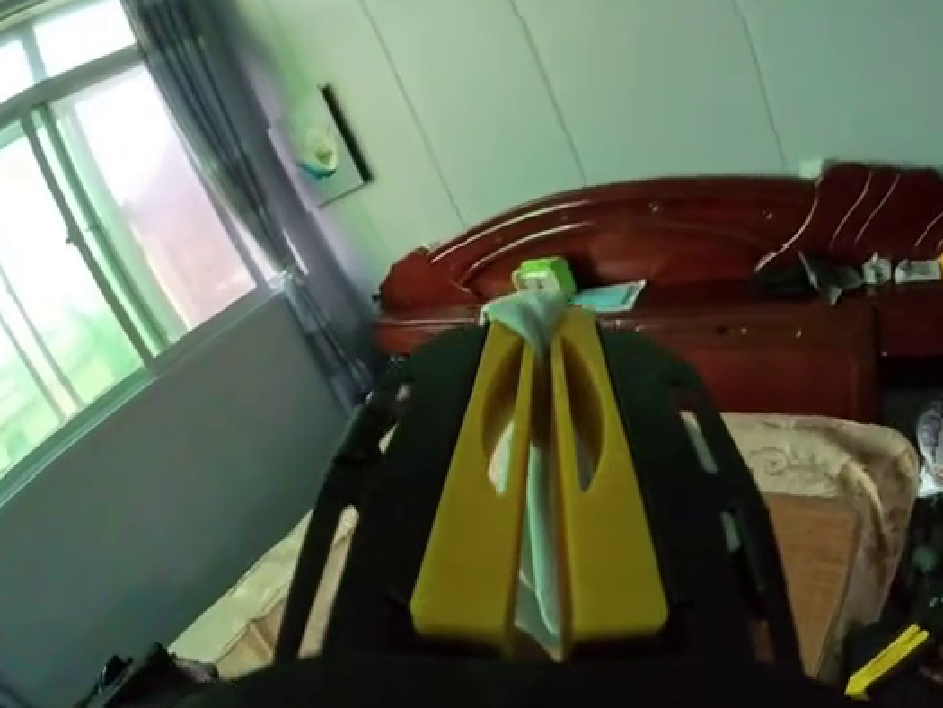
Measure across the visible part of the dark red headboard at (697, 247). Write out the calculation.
True size: about 30.7 cm
Endpoints: (691, 178), (701, 287)
Size in pixels = sqrt((701 - 691)^2 + (287 - 178)^2) = 109 px
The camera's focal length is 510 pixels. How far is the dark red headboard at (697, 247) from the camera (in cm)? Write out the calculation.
Depth = focal length * true size / size in pixels = 510 * 30.7 / 109 = 143.6 cm
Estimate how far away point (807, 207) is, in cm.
113.0
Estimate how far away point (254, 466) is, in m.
2.409
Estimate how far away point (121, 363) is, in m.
2.079
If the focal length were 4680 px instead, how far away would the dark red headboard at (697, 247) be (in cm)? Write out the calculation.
Depth = focal length * true size / size in pixels = 4680 * 30.7 / 109 = 1318.1 cm
